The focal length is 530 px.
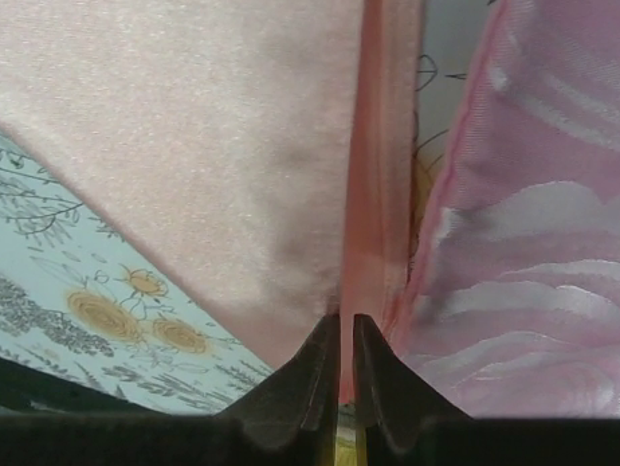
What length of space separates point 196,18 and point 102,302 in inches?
6.72

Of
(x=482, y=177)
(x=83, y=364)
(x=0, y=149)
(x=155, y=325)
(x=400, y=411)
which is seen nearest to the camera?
(x=400, y=411)

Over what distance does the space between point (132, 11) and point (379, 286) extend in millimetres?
98

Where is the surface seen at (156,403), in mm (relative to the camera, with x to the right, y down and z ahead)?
(-96, 107, 333)

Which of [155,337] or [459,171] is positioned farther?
[155,337]

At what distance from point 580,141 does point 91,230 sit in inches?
6.90

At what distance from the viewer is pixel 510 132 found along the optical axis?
10.0cm

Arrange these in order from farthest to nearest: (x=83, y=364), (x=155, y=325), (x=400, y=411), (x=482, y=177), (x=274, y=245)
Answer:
(x=83, y=364) > (x=155, y=325) > (x=274, y=245) > (x=482, y=177) > (x=400, y=411)

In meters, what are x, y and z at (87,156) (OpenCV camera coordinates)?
(-0.062, -0.021, 0.154)

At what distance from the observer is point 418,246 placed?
0.135 metres

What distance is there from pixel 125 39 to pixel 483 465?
12.6 centimetres

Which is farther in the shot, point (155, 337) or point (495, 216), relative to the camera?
point (155, 337)

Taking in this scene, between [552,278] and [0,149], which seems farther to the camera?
[0,149]

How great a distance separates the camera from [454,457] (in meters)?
0.031

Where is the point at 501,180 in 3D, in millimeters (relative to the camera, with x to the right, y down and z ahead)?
(40, -11, 107)

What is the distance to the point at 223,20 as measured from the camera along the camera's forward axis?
11.8 cm

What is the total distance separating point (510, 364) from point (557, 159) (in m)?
0.075

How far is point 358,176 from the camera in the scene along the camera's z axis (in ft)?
0.444

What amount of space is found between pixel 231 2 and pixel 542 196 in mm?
77

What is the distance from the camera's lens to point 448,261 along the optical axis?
12.8 cm

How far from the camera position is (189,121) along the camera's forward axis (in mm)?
138

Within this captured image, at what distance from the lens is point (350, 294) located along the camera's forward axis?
16.2cm

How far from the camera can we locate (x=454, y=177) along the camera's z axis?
112mm
